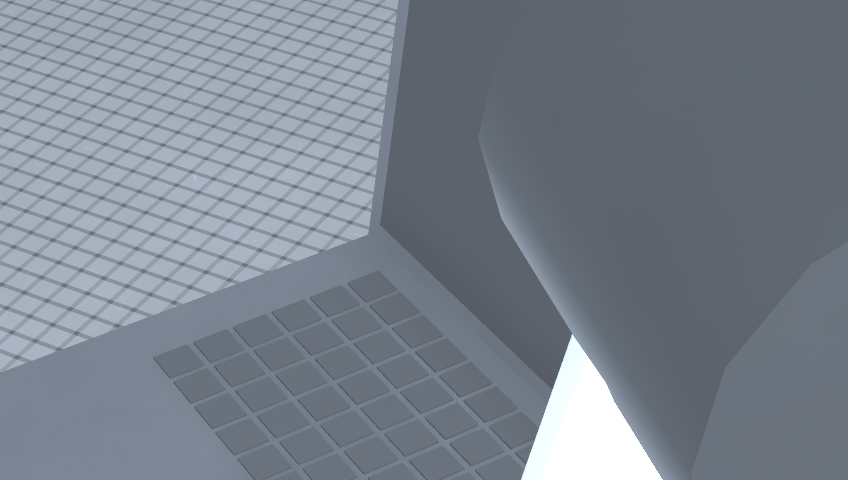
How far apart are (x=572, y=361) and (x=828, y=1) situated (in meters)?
0.09

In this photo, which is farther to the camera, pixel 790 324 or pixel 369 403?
pixel 369 403

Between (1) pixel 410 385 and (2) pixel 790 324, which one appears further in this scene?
(1) pixel 410 385

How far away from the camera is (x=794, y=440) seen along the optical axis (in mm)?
373

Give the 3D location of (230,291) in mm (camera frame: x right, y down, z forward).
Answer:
(-85, 23, 977)

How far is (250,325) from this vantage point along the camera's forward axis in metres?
0.96

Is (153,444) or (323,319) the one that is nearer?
(153,444)

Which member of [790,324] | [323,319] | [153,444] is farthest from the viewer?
[323,319]

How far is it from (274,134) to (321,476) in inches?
10.51

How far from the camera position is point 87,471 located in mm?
884

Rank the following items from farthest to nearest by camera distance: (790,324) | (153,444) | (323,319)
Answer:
(323,319) → (153,444) → (790,324)

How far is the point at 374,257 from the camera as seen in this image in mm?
995

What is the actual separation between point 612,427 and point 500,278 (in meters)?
0.51

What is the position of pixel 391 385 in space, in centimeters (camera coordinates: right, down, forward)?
(-1.4, 6.0, 92.3)

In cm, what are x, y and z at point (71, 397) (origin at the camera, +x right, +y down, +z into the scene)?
(-14.6, 6.5, 92.1)

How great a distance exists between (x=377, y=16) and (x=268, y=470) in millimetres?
375

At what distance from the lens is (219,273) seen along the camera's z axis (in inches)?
39.67

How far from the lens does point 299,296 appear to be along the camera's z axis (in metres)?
0.97

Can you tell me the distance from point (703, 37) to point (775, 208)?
0.05 meters

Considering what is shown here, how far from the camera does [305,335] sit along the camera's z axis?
95.0cm

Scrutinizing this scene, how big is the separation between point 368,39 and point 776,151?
2.656 ft

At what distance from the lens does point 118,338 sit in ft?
3.12

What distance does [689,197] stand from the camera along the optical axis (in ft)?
1.24
